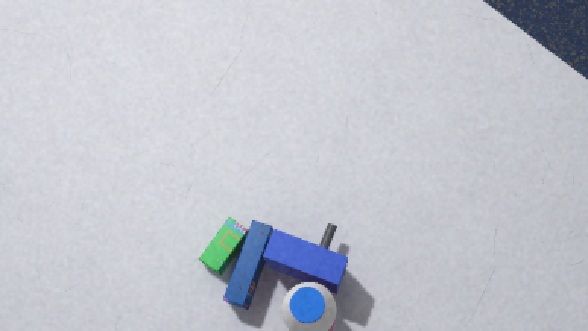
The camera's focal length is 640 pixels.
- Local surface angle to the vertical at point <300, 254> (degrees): 90
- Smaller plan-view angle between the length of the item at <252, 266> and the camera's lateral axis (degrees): 71
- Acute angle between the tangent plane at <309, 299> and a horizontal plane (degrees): 0
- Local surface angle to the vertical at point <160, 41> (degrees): 90
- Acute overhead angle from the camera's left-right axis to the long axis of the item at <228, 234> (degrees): 55
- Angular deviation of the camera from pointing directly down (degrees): 19
